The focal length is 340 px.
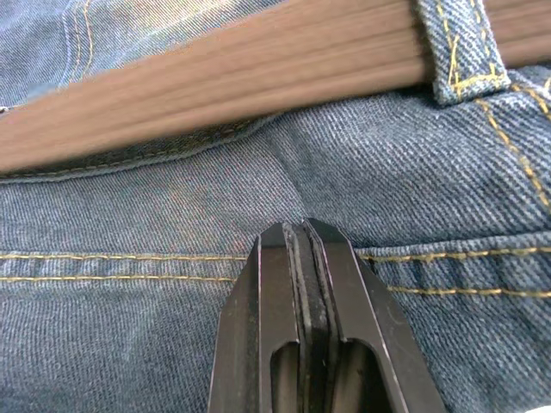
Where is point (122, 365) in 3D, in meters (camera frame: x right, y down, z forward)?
(-0.041, 0.046, 0.090)

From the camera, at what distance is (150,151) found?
0.351 ft

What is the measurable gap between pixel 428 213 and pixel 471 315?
2.4 cm

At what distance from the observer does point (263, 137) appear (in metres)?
0.099

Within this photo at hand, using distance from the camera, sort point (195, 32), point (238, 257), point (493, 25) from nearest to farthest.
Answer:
point (493, 25) < point (238, 257) < point (195, 32)

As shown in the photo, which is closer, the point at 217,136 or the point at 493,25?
the point at 493,25

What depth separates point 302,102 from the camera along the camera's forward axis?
0.086 m

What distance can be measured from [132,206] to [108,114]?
30 millimetres

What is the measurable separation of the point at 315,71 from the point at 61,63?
0.153 meters

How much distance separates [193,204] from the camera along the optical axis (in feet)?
0.349

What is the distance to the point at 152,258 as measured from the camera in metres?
0.101

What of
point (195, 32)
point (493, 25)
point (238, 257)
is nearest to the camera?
point (493, 25)

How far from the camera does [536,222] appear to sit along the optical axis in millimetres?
68

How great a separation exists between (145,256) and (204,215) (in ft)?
0.073

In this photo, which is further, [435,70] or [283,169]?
[283,169]

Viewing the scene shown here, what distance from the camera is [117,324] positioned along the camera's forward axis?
95 mm

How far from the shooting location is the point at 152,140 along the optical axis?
0.324 ft

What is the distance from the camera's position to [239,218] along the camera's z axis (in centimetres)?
10.1

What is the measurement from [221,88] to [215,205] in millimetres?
36

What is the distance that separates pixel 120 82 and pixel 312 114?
60 mm

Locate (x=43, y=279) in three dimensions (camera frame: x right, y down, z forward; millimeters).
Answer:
(-74, 26, 105)

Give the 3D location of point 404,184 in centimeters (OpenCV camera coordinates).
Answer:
(3.3, -0.3, 8.1)
